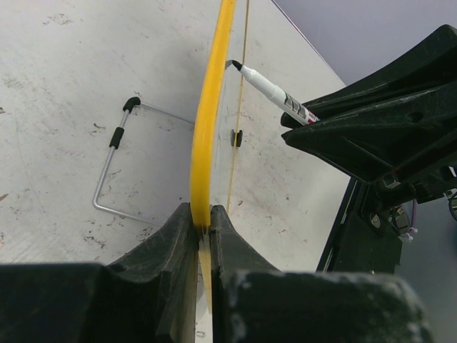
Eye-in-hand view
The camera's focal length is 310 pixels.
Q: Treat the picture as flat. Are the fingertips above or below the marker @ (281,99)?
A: The fingertips appear below the marker @ (281,99) in the picture.
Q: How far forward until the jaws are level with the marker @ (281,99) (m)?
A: 0.082 meters forward.
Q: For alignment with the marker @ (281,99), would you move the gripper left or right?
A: Right, that's it.
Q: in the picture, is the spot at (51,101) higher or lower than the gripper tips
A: In the picture, the spot at (51,101) appears higher than the gripper tips.
